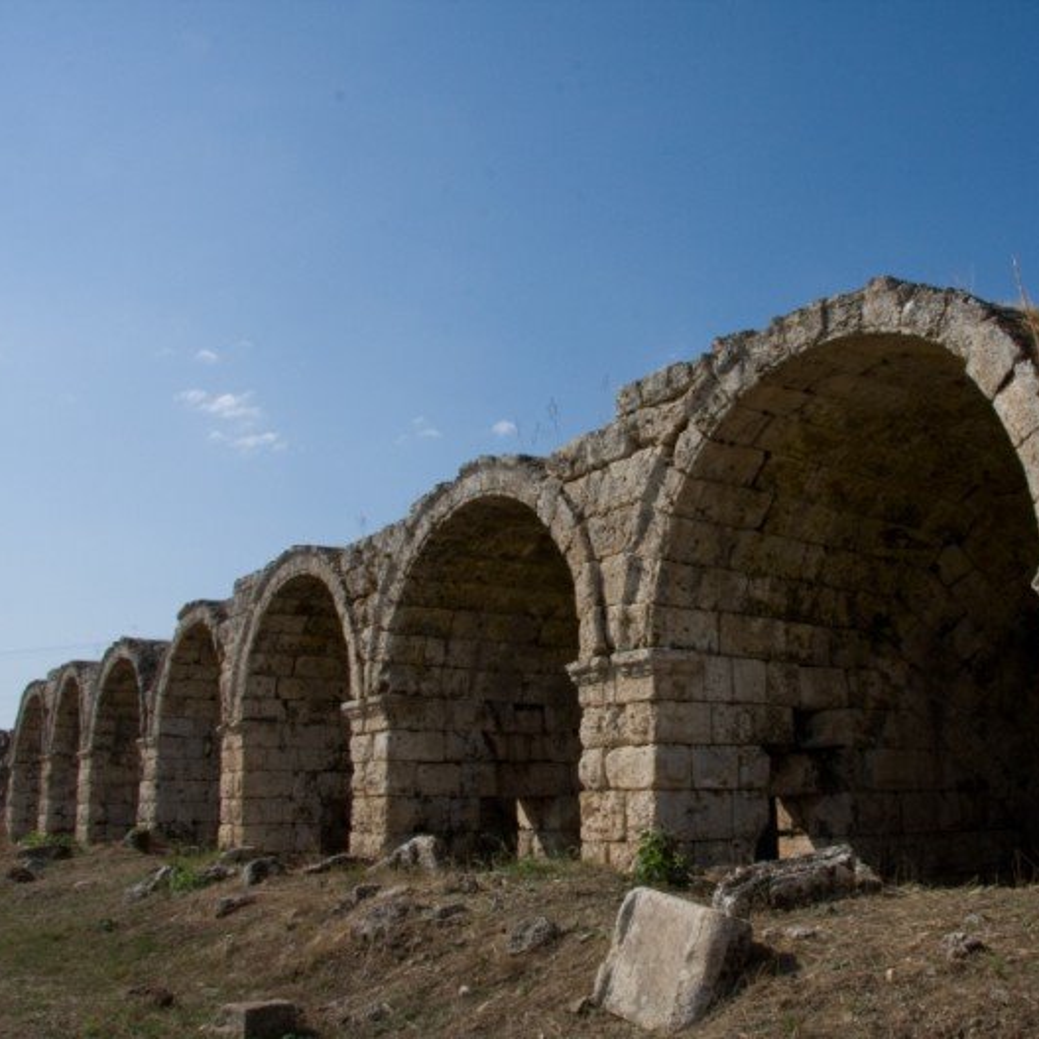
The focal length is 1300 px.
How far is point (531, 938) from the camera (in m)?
6.73
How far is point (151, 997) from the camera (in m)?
7.22
